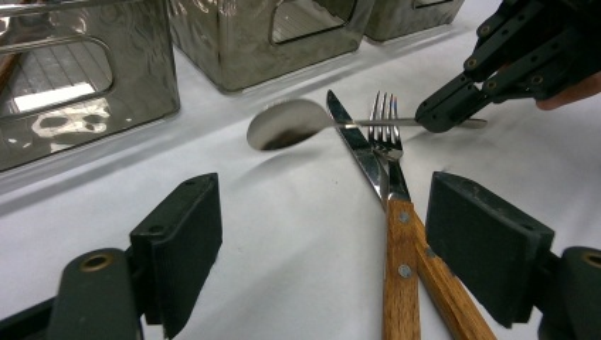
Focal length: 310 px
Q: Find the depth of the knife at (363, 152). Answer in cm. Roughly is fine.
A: Looks like 20cm.
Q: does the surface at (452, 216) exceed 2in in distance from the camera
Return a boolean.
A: true
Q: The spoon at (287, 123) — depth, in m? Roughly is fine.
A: Roughly 0.18m from the viewpoint.
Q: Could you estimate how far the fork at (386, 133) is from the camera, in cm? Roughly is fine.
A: Around 22cm.
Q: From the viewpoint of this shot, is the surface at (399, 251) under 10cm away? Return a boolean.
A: false
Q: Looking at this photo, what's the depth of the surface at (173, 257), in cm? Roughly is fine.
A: I'd say 7cm.
